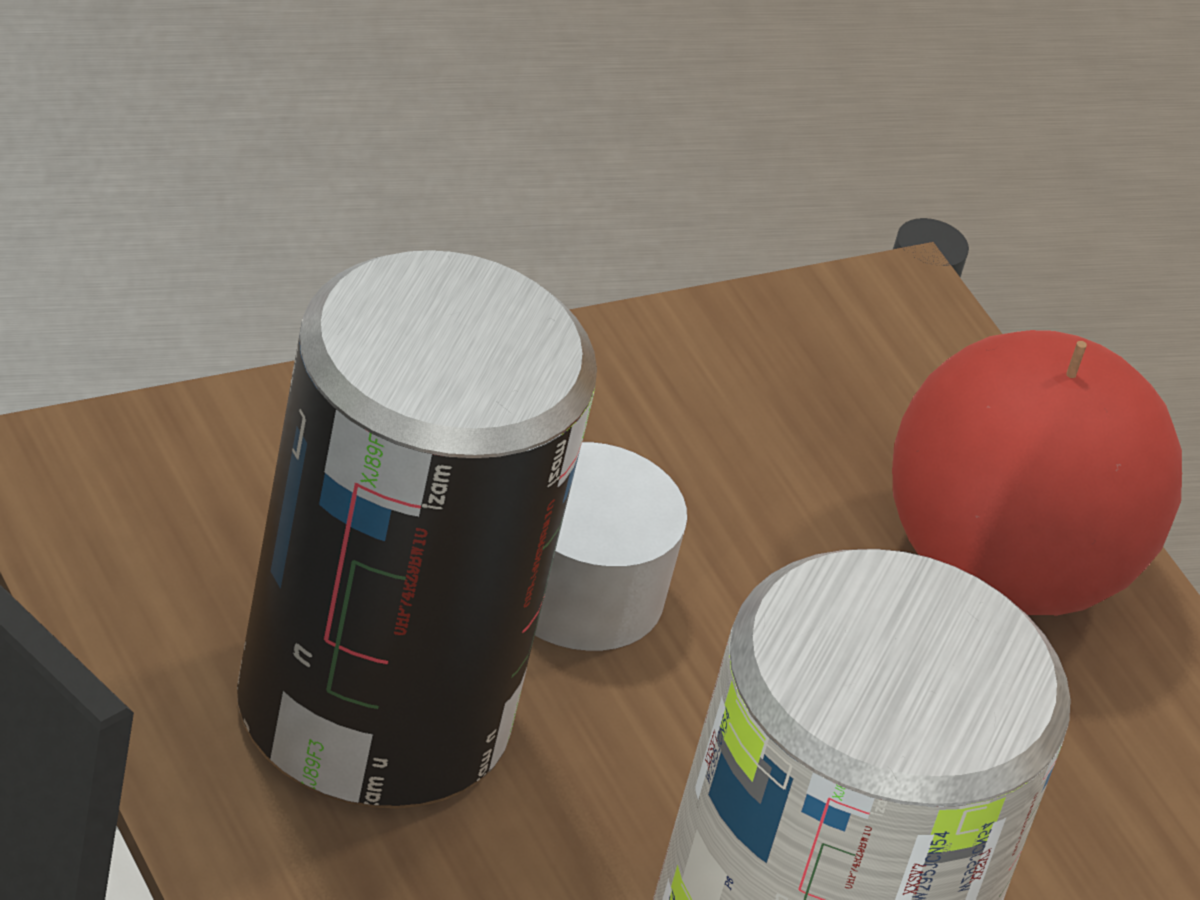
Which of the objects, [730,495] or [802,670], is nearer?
[802,670]

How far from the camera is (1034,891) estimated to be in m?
0.978

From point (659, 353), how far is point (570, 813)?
171 mm

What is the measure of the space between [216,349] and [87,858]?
1.841 meters

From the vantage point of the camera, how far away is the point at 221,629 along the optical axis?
0.993m

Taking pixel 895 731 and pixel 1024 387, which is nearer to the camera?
pixel 895 731

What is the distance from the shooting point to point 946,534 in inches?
39.96

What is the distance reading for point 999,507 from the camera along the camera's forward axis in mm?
1004

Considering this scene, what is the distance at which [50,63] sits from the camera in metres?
2.777

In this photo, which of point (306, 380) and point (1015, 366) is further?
point (1015, 366)

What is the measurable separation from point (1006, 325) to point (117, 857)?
4.873ft

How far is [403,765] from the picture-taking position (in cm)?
94.5

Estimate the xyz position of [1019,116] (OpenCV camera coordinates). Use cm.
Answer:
(30.0, -23.8, 293.3)

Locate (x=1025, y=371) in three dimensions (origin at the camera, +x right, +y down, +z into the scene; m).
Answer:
(0.105, -0.019, 1.014)

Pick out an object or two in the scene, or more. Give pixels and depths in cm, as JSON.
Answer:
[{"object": "can", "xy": [412, 525], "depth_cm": 89.3}]

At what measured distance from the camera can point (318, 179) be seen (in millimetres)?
2739

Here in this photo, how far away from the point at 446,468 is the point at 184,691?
127 millimetres

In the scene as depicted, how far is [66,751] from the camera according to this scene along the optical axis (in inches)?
29.68
